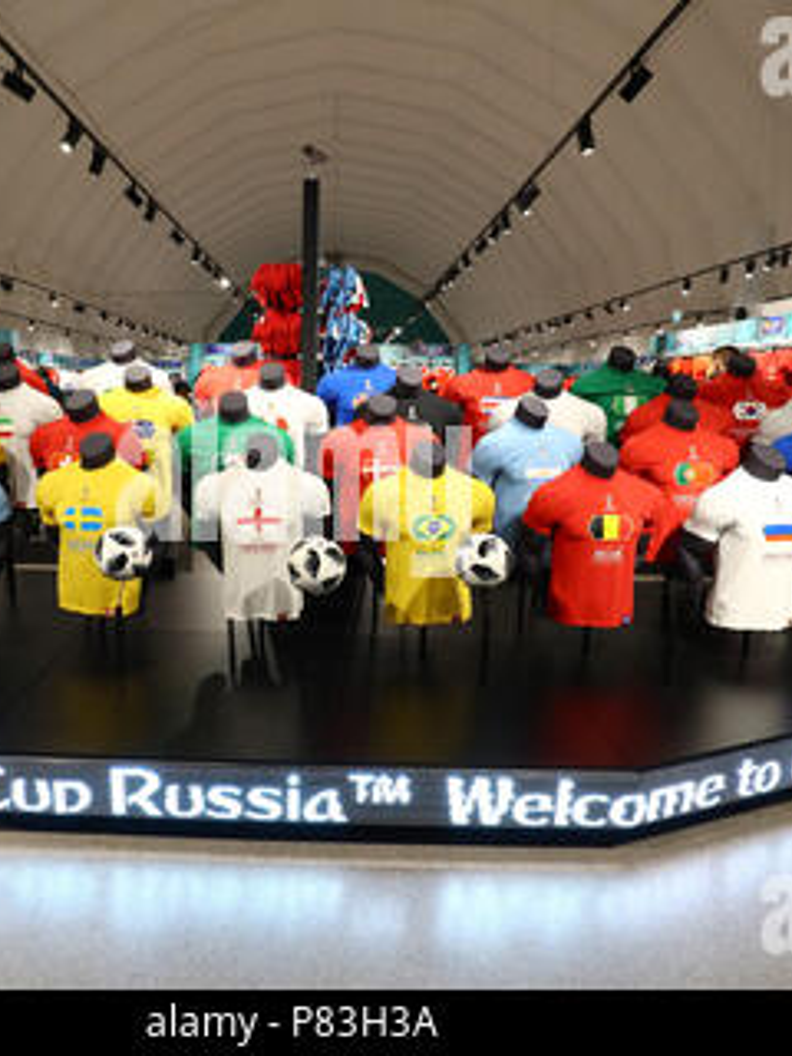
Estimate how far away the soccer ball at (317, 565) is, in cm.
283.6
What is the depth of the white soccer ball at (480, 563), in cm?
282.8
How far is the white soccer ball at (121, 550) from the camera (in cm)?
287.1
